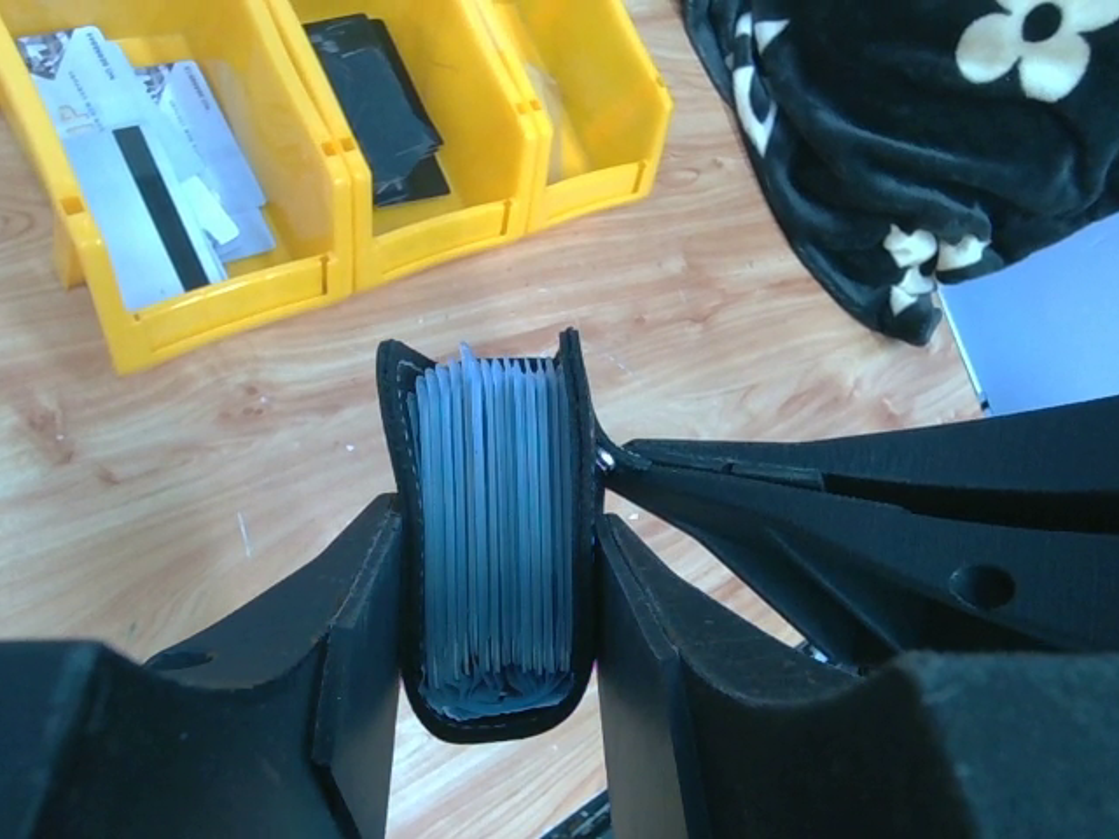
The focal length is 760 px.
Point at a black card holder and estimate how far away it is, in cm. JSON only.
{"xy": [493, 395], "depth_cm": 12.8}
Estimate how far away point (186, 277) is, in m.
0.360
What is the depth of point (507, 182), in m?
0.433
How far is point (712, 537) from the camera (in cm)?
17.8
